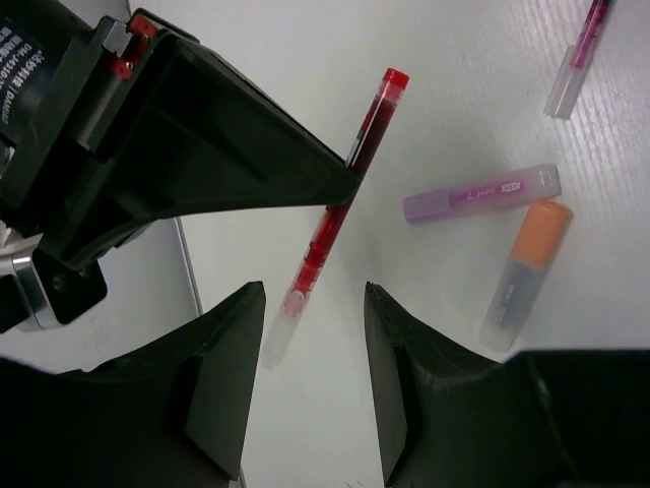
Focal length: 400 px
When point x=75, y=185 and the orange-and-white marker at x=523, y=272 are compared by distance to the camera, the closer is point x=75, y=185.
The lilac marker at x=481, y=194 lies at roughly 12 inches from the camera.
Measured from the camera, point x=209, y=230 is 22 inches away.
